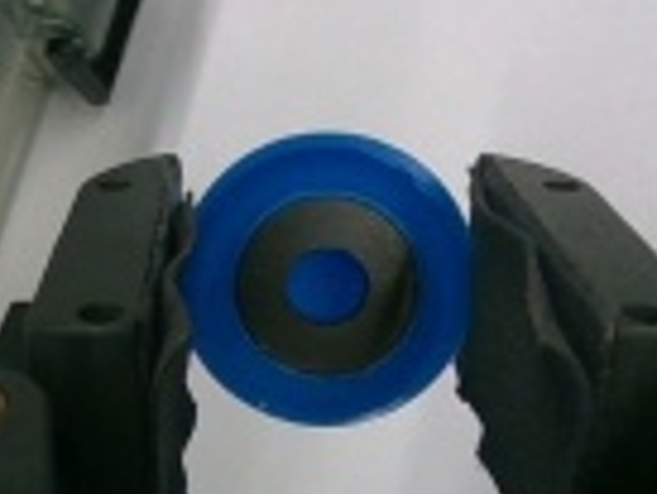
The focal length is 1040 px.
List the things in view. A round object is held between two gripper jaws above a pale surface, with part of a metallic and dark object at the top left.
Tell me how far into the scene the blue disc at [323, 285] sits, measured from the camera. In inches, please. Just the number. 3.8
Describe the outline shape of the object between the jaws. Round, like a circle
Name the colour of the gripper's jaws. Dark grey or black
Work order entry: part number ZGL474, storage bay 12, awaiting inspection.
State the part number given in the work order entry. The part number is ZGL474.
